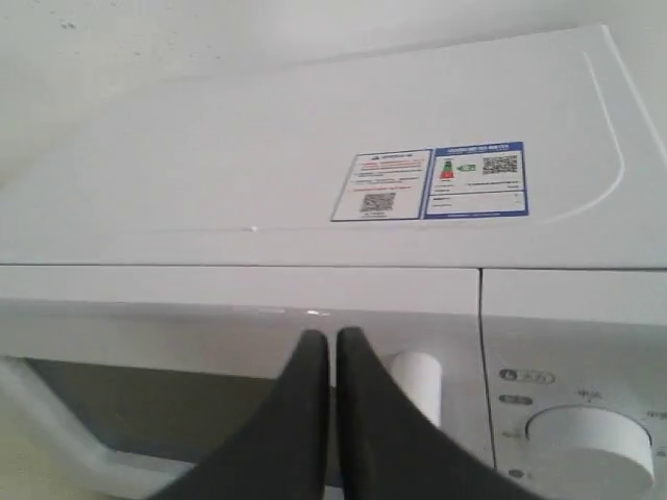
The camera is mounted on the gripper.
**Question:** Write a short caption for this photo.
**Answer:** A dark two-fingered gripper reaches towards the front of a white appliance with labels and a round knob.

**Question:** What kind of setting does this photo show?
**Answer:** It shows a close view of a white household appliance in front of a pale wall.

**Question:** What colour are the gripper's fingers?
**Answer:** Black

**Question:** Could you check which is nearer to the camera, the sticker seen at (434, 185) or point (264, 55)?
**Answer:** The sticker seen at (434, 185) is nearer.

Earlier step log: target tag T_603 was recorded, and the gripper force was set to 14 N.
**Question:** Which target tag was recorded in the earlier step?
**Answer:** The recorded target tag was T_603.

**Question:** Please determine how far apart the sticker seen at (434, 185) and the point seen at (416, 384) are.
**Answer:** They're about 10.4 centimetres apart.

**Question:** Is the point seen at (416, 384) out past 40 centimetres from the camera? Reply YES or NO.
**Answer:** NO

